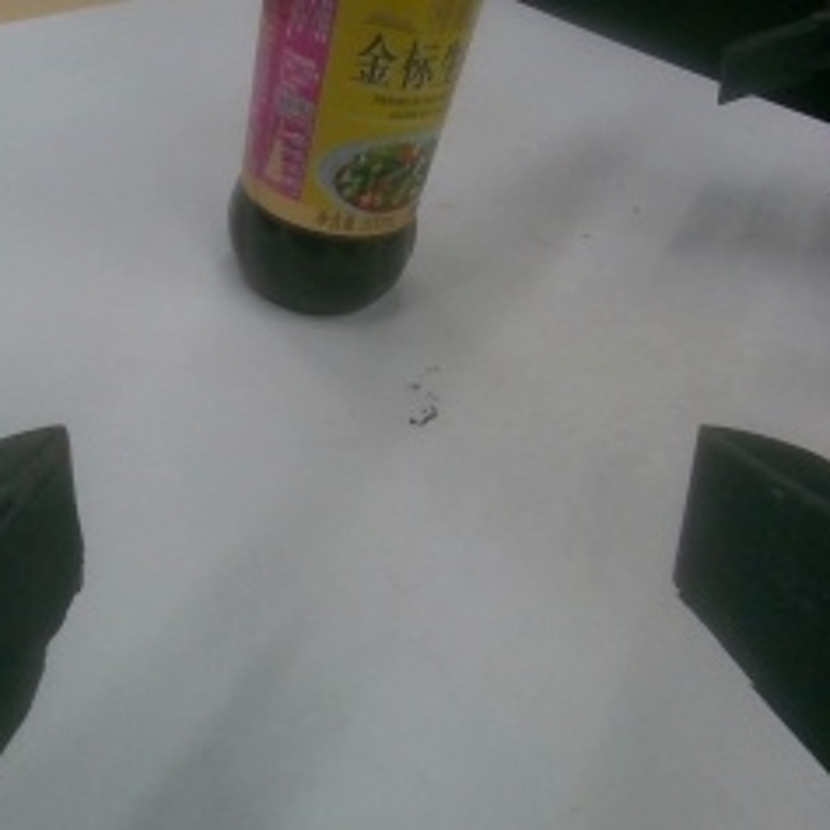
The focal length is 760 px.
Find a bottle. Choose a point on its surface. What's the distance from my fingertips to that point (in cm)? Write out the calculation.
Where the fingertips would meet: at (369, 471), depth ≈ 11.4 cm
Bottle: at (358, 64), depth ≈ 20.1 cm
Forward = object depth − fingertip depth = 20.1 − 11.4 = 8.7 cm
Right of the fingertips ≈ 0.5 cm
Down from the fingertips ≈ -10.2 cm
Straight-line distance = √(forward² + right² + down²) = √(8.7² + 0.5² + (-10.2)²) = 13.4 cm
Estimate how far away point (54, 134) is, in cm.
31.8
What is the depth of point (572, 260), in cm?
32.4
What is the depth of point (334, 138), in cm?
21.6
